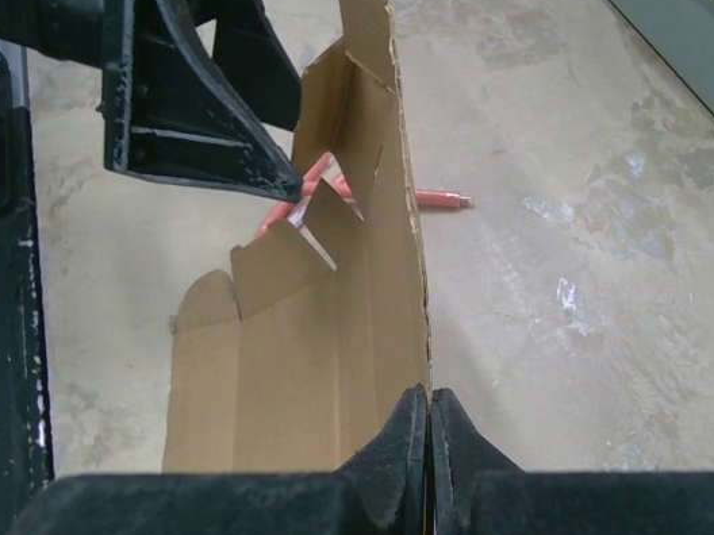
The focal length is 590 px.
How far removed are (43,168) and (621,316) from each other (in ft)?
1.635

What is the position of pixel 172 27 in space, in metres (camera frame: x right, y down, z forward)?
(-0.073, -0.096, 0.248)

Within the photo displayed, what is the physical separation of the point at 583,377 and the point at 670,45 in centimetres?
30.4

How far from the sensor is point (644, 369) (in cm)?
35.5

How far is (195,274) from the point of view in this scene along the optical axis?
46.3 cm

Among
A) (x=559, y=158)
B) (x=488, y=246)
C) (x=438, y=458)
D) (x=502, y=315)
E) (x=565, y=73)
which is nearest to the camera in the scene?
(x=438, y=458)

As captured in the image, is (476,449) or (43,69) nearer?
(476,449)

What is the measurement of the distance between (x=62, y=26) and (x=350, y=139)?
0.135 m

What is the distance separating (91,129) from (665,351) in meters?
0.522

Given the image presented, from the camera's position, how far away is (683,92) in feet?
1.533

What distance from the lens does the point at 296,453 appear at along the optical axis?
0.332 meters

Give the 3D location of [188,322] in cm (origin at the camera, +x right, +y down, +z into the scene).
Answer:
(-11.8, 3.9, 43.8)

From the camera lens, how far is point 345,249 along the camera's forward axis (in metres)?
0.348

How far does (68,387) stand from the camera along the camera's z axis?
43.3 centimetres

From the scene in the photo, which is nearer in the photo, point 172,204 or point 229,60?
point 229,60

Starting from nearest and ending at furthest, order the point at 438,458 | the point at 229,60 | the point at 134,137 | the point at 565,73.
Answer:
the point at 438,458
the point at 134,137
the point at 229,60
the point at 565,73

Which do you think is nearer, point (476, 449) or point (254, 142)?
point (476, 449)

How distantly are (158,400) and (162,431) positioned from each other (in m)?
0.023

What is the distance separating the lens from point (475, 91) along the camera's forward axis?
0.510m

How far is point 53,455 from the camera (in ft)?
1.337

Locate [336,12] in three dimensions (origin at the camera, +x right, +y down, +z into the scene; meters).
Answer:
(-0.019, -0.256, 0.601)

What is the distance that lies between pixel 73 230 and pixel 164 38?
0.302 m

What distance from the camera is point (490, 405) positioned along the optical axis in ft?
1.196
